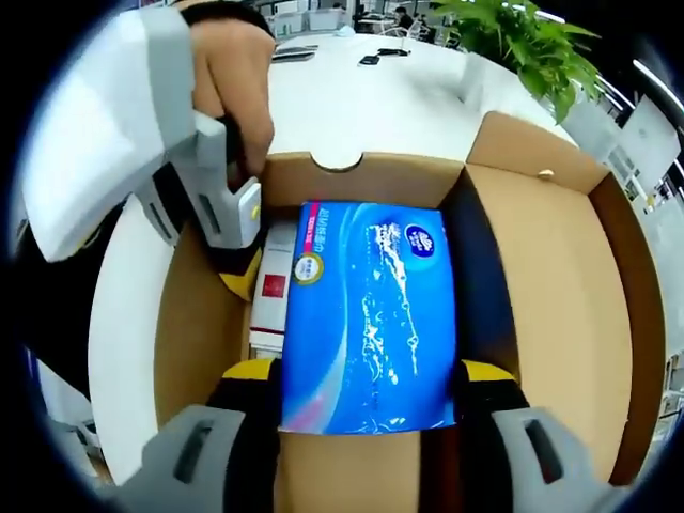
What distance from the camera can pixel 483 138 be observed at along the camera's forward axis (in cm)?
10.2

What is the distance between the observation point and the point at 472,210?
0.112 m

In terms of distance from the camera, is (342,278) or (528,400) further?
(342,278)

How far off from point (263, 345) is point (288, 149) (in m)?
0.228

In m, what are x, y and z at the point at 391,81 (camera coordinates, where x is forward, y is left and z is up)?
(0.375, -0.074, 0.392)

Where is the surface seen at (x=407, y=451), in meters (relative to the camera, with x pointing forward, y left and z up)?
(0.120, -0.037, -0.142)

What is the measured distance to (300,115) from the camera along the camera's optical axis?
0.285 metres

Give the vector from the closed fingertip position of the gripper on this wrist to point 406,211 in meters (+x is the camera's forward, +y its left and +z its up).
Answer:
(0.009, -0.019, 0.086)

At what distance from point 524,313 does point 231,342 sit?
6.93 inches

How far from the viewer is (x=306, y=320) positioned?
107mm

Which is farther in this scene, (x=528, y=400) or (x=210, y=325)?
(x=210, y=325)

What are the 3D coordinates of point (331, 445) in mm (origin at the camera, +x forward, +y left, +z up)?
(122, 19, -133)

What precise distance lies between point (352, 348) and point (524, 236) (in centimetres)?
10.6

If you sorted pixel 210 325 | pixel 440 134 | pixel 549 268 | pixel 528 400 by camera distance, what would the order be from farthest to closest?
pixel 440 134
pixel 210 325
pixel 549 268
pixel 528 400

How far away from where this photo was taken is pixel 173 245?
104mm

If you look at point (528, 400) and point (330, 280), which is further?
point (330, 280)

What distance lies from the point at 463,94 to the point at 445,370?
0.518 metres

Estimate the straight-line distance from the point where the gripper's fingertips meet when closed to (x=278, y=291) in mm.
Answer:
73

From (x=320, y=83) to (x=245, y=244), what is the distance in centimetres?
43.0

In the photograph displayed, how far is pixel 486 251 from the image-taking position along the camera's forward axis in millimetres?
101

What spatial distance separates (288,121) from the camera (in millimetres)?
277

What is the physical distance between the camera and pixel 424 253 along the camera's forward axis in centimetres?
12.5

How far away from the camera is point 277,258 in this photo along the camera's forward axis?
147 millimetres

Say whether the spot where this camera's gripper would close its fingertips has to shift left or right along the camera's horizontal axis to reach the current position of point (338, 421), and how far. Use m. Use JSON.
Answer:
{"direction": "left", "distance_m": 0.020}

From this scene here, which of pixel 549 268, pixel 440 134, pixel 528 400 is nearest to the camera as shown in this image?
pixel 528 400

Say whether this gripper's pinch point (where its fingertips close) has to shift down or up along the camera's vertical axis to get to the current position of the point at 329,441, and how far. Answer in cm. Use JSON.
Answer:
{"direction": "down", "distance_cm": 7.5}

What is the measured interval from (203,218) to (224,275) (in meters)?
0.043
